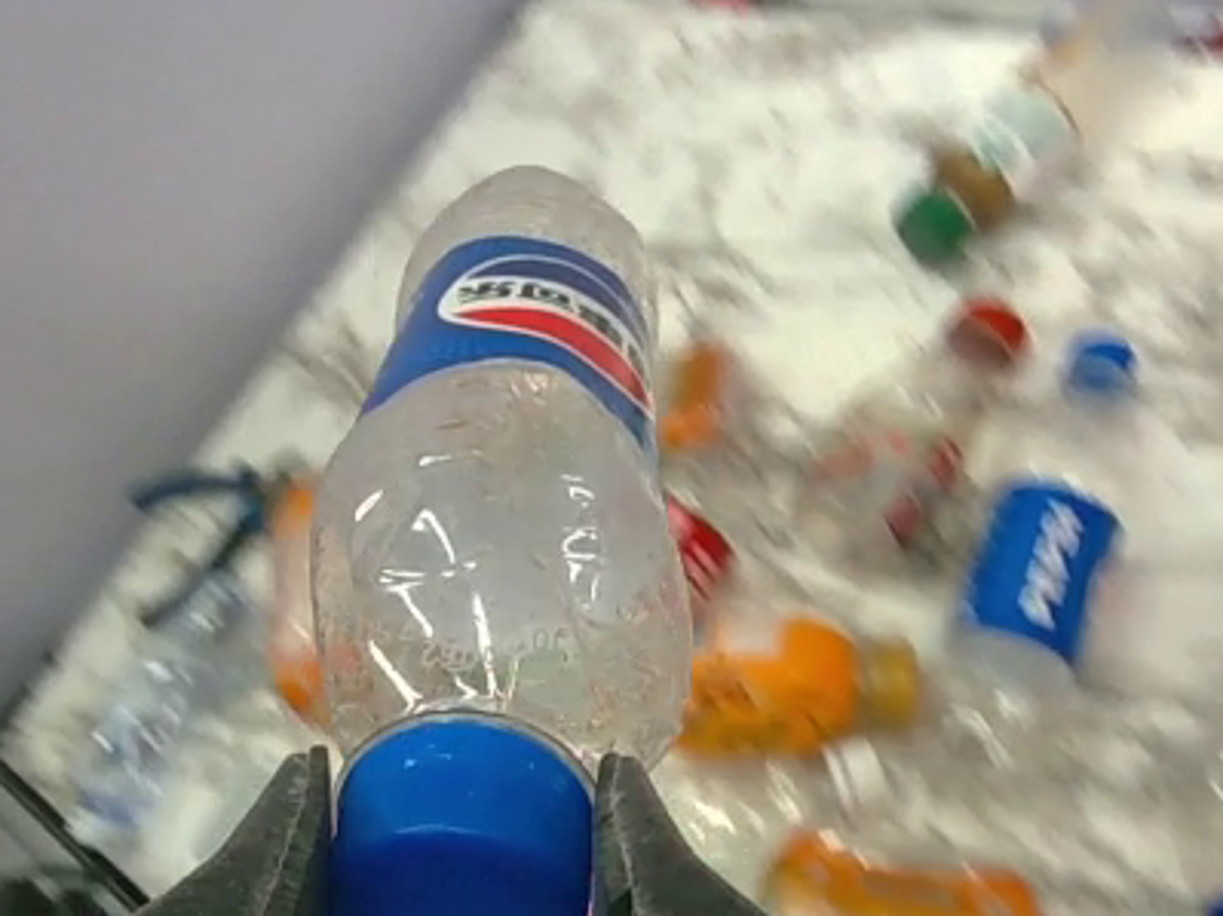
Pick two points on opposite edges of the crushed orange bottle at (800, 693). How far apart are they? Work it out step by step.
Actual span ≈ 6.1 cm
Edges: (800, 617), (800, 752)
Span in the image = 752 − 617 = 135 px
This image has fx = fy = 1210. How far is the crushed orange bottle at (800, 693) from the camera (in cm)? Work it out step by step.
Distance from the camera = focal length × actual span ÷ span in the image = 1210 × 6.1 ÷ 135 = 54.7 cm
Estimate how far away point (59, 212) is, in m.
0.767
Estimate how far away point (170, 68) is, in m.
0.784
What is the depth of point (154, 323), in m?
0.850
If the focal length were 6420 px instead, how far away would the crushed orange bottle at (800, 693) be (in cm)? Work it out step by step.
Distance from the camera = focal length × actual span ÷ span in the image = 6420 × 6.1 ÷ 135 = 290.1 cm
